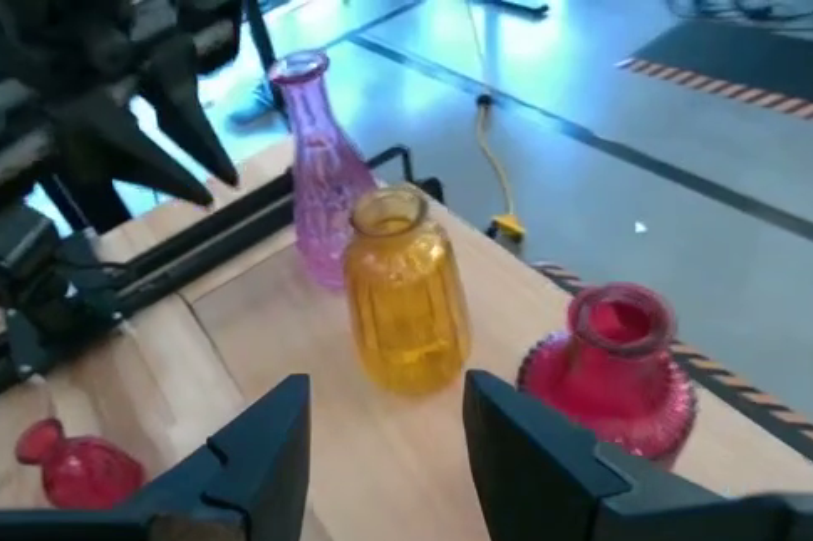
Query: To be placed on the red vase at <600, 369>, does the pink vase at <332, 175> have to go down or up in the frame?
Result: down
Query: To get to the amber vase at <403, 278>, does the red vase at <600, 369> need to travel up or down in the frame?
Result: up
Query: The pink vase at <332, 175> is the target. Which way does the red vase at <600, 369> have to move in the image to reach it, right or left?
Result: left
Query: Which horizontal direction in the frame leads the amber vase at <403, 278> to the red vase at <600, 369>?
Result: right
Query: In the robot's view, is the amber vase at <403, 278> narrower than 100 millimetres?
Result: yes
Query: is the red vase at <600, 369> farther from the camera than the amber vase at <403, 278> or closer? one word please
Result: closer
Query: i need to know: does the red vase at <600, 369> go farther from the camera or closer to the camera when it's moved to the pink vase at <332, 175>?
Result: farther
